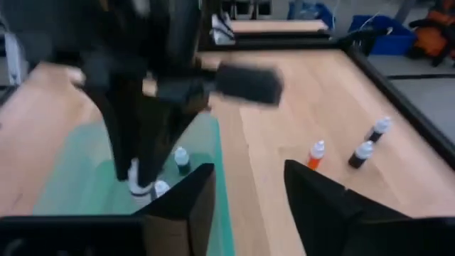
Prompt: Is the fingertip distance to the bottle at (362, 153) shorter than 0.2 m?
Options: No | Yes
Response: No

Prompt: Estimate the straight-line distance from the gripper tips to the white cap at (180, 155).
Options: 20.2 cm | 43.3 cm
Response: 20.2 cm

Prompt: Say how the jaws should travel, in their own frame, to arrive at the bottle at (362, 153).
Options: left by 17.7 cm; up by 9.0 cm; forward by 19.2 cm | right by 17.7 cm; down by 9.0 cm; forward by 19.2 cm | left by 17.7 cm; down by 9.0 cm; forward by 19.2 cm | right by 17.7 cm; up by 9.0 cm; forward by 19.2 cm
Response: right by 17.7 cm; down by 9.0 cm; forward by 19.2 cm

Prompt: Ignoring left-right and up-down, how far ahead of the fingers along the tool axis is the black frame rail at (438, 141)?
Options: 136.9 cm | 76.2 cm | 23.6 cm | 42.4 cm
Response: 23.6 cm

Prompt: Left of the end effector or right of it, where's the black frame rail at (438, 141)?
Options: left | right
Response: right

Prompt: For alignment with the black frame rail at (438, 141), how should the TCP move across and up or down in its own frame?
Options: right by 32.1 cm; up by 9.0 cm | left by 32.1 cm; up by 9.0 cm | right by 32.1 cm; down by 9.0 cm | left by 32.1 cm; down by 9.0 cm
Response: right by 32.1 cm; down by 9.0 cm

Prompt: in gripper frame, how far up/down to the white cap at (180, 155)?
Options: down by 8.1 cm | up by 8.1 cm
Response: down by 8.1 cm

